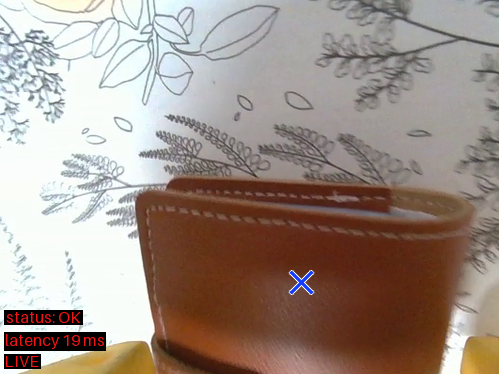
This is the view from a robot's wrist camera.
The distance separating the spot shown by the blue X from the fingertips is 0.032 m.
